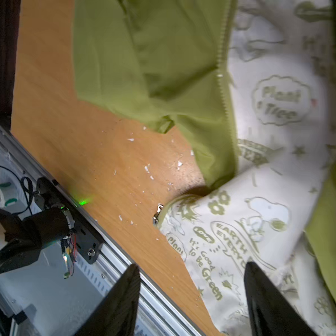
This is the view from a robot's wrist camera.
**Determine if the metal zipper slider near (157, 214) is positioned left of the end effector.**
yes

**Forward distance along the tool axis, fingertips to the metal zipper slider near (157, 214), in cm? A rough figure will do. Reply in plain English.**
Depth-wise, along the approach, the metal zipper slider near (157, 214) lies in front of the fingers by 16 cm.

